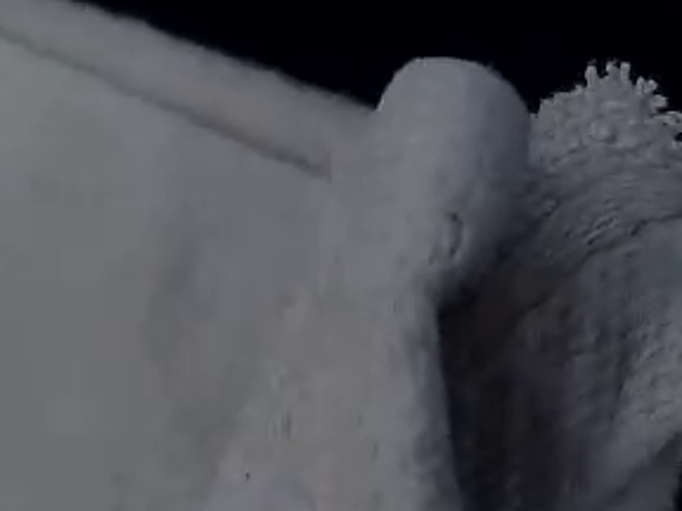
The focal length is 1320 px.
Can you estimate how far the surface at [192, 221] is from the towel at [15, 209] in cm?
About 4.3 cm, straight-line.
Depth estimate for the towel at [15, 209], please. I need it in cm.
About 27.0 cm.
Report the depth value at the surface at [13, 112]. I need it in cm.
Depth: 27.9 cm.
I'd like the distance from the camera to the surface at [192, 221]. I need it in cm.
About 25.5 cm.
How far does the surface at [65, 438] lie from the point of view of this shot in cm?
24.8 cm, roughly.
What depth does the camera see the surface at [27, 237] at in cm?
Roughly 26.6 cm.
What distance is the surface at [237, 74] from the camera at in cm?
Roughly 26.4 cm.
